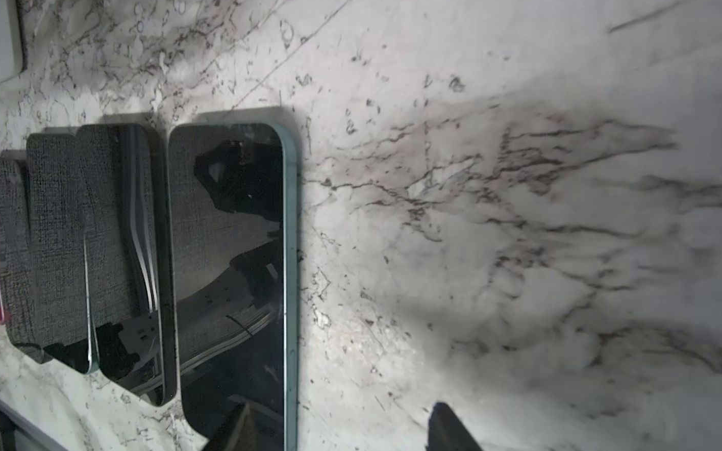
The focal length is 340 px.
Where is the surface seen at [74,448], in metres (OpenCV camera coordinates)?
(-0.226, 0.165, 0.252)

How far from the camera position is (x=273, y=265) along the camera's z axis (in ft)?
0.451

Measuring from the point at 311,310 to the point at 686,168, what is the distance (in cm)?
12.2

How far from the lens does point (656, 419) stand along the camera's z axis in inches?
3.85

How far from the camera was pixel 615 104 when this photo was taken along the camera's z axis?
9.4 centimetres

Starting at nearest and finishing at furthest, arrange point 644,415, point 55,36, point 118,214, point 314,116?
point 644,415 < point 314,116 < point 118,214 < point 55,36

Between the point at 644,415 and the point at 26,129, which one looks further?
the point at 26,129

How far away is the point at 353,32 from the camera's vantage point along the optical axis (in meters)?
0.122

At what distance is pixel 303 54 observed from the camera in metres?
0.131

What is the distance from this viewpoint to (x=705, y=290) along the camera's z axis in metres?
0.091

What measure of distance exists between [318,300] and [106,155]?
0.464 ft

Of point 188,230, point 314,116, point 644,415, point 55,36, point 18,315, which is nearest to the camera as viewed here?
point 644,415

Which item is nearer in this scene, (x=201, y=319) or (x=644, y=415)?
(x=644, y=415)

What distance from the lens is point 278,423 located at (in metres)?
0.146

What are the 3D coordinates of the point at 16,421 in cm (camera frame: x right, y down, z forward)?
(-33.0, 17.5, 30.3)

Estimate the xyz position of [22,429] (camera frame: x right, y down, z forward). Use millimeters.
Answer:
(-318, 179, 298)

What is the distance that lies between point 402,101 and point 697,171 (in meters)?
0.078

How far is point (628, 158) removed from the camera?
0.094 m

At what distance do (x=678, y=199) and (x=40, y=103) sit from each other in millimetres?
334

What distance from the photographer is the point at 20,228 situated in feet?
0.760

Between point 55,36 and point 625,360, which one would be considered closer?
point 625,360

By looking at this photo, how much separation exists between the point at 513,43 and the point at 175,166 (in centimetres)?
14.3

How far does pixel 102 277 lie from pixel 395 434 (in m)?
0.186
